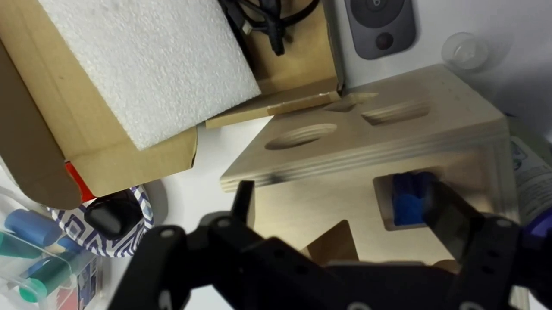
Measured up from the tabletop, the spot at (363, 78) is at 0.0 cm.
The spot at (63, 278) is 7.6 cm above the tabletop.
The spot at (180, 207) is 0.0 cm above the tabletop.
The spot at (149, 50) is 6.2 cm above the tabletop.
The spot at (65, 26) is 7.8 cm above the tabletop.
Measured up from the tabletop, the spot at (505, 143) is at 14.4 cm.
